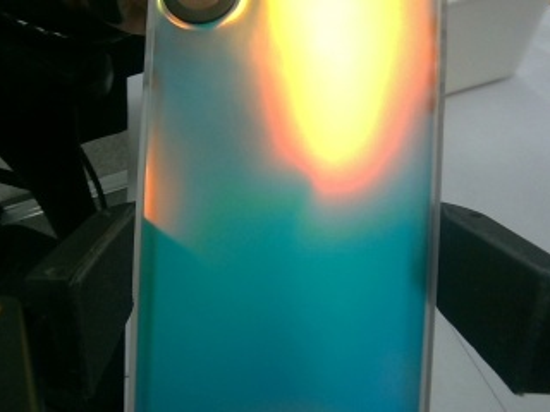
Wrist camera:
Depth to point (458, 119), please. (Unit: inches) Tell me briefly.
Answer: Along the camera's viewing axis, point (458, 119) is 13.6 inches out.
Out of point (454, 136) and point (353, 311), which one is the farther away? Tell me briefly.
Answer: Between point (454, 136) and point (353, 311), the object deeper in the scene is point (454, 136).
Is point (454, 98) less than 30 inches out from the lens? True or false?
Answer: true
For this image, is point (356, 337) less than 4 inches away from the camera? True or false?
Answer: true
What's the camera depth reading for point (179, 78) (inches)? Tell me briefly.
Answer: The distance between the lens and point (179, 78) is 3.1 inches.
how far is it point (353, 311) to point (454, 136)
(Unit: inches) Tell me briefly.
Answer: The straight-line distance between point (353, 311) and point (454, 136) is 11.7 inches.
